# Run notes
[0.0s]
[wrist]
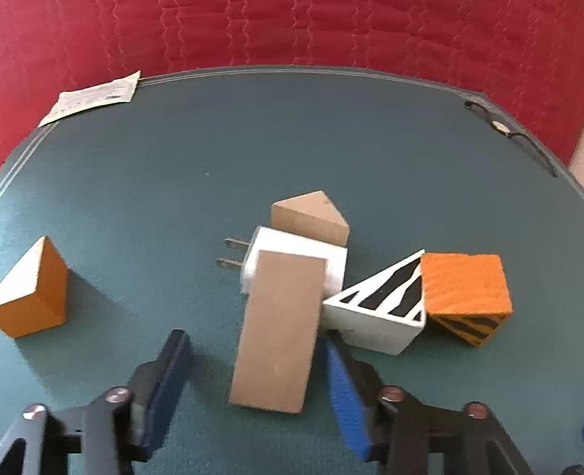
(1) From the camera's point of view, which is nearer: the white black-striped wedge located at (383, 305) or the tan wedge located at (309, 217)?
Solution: Comparing the white black-striped wedge located at (383, 305) with the tan wedge located at (309, 217), the nearer to the camera is the white black-striped wedge.
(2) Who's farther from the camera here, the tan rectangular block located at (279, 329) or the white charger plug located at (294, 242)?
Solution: For the tan rectangular block located at (279, 329) versus the white charger plug located at (294, 242), the deeper object is the white charger plug.
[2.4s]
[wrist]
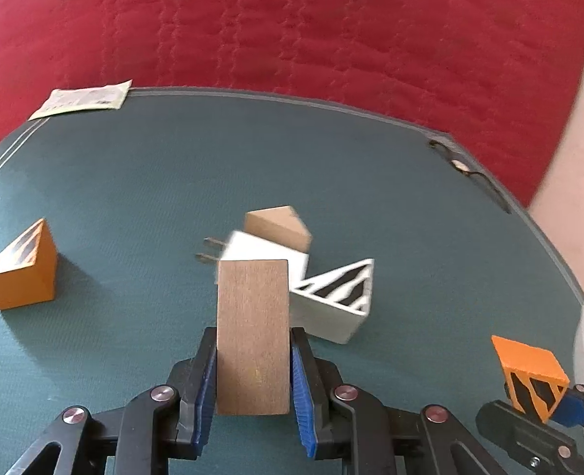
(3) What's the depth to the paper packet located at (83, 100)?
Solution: The distance between the lens and the paper packet located at (83, 100) is 32.6 cm.
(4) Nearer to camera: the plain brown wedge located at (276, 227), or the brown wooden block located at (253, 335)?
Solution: The nearer to the camera, of the plain brown wedge located at (276, 227) and the brown wooden block located at (253, 335), is the brown wooden block.
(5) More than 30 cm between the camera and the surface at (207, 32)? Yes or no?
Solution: Yes
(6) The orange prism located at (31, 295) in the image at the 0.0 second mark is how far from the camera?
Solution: The z-distance from the camera to the orange prism located at (31, 295) in the image at the 0.0 second mark is 9.7 cm.
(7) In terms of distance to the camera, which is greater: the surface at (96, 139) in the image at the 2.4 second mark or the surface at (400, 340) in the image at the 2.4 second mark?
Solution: Between the surface at (96, 139) in the image at the 2.4 second mark and the surface at (400, 340) in the image at the 2.4 second mark, the object deeper in the scene is the surface at (96, 139) in the image at the 2.4 second mark.
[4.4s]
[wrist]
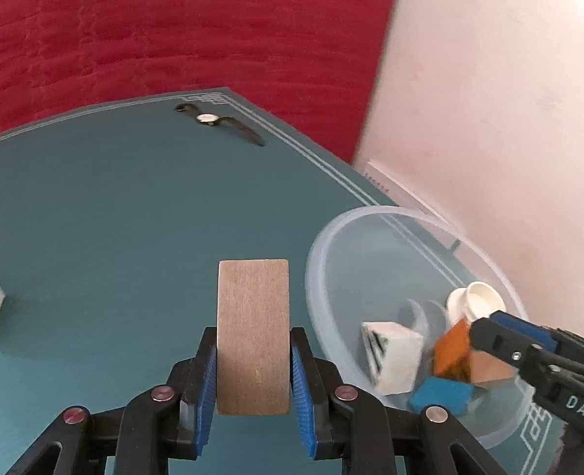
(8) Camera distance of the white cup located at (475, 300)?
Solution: The distance between the lens and the white cup located at (475, 300) is 23.6 cm.
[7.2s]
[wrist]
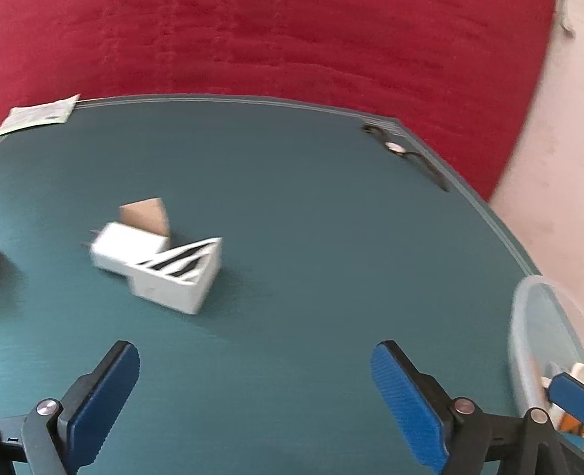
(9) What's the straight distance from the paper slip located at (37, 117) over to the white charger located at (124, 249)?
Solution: Between the paper slip located at (37, 117) and the white charger located at (124, 249), the distance is 39.2 cm.
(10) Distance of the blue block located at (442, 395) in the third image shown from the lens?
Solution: The photo places the blue block located at (442, 395) in the third image shown at a depth of 16.6 cm.
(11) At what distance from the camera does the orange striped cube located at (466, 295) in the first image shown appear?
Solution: The estimated depth of the orange striped cube located at (466, 295) in the first image shown from the camera is 10.7 cm.
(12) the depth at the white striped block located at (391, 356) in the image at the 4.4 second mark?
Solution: The white striped block located at (391, 356) in the image at the 4.4 second mark sits 17.5 cm from the camera.
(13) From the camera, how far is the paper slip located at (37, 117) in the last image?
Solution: The paper slip located at (37, 117) in the last image lies at roughly 32.0 cm from the camera.
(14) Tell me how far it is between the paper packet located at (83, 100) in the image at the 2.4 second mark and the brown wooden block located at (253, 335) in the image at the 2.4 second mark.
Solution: The Euclidean distance from the paper packet located at (83, 100) in the image at the 2.4 second mark to the brown wooden block located at (253, 335) in the image at the 2.4 second mark measures 43.3 cm.
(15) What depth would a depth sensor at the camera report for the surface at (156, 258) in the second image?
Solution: The surface at (156, 258) in the second image sits 16.7 cm from the camera.
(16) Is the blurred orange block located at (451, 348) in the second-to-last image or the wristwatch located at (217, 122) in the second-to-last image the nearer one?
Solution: Of the blurred orange block located at (451, 348) in the second-to-last image and the wristwatch located at (217, 122) in the second-to-last image, the camera is closer to the blurred orange block.
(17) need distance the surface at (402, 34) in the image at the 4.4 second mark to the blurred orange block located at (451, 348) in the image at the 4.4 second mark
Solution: The segment joining the surface at (402, 34) in the image at the 4.4 second mark and the blurred orange block located at (451, 348) in the image at the 4.4 second mark has a length of 91.2 cm.
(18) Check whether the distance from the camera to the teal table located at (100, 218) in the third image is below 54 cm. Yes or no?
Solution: Yes
